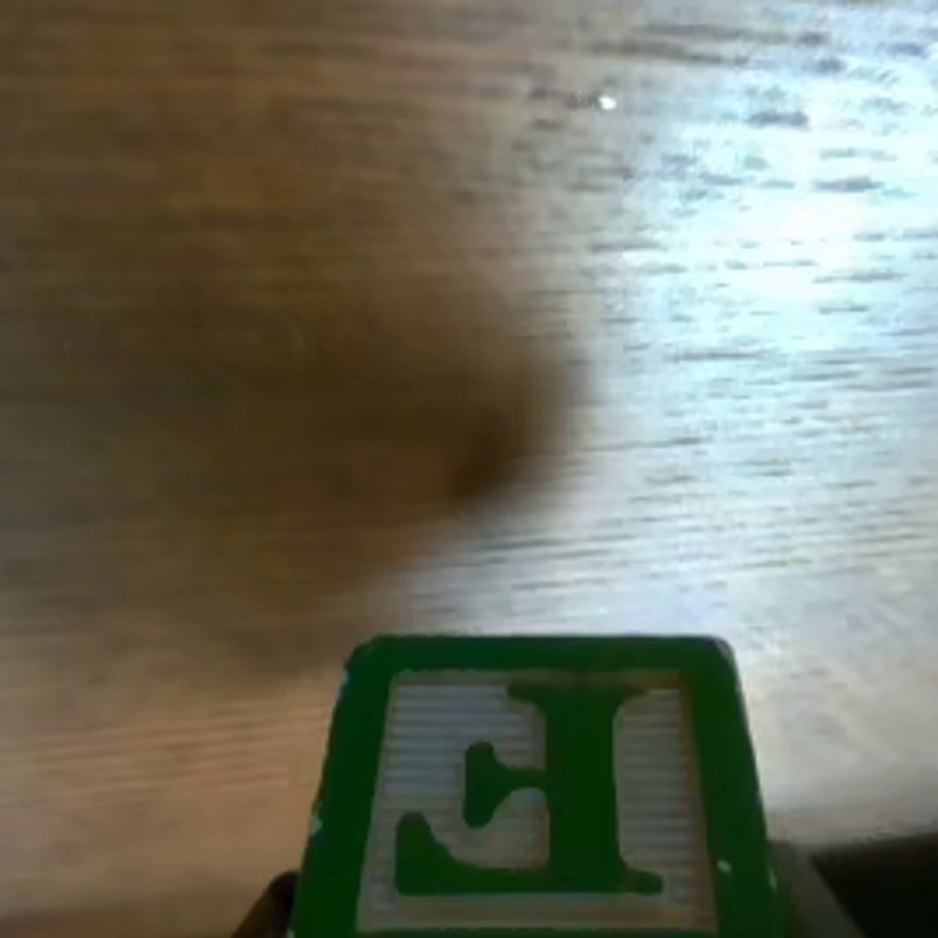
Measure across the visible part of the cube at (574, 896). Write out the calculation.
Actual size ≈ 2.9 cm
Endpoints: (299, 896), (775, 896)
Size in the image = 775 - 299 = 476 px
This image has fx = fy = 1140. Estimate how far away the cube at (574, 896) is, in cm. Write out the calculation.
Depth = focal length * actual size / size in the image = 1140 * 2.9 / 476 = 6.9 cm
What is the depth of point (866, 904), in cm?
17.8
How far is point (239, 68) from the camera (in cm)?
6.5
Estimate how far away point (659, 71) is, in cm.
7.1
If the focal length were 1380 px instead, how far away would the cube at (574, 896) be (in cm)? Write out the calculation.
Depth = focal length * actual size / size in the image = 1380 * 2.9 / 476 = 8.4 cm
